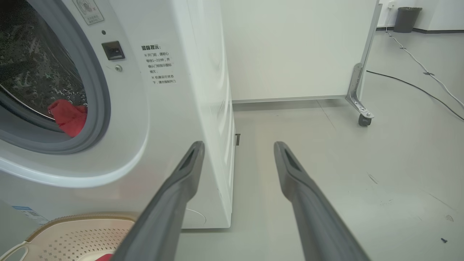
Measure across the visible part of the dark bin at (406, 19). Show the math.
Real size ≈ 22.0 cm
Endpoints: (396, 17), (415, 21)
Size in the image = √((415 − 396)² + (21 − 17)²) = 19 px
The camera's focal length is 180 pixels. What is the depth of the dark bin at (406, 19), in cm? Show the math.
Distance from the camera = focal length × real size ÷ size in the image = 180 × 22.0 ÷ 19 = 208.4 cm
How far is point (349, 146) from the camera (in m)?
0.70
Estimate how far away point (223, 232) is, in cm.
48.9
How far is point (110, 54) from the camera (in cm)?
22.2
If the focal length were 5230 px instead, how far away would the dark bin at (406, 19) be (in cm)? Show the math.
Distance from the camera = focal length × real size ÷ size in the image = 5230 × 22.0 ÷ 19 = 6055.8 cm
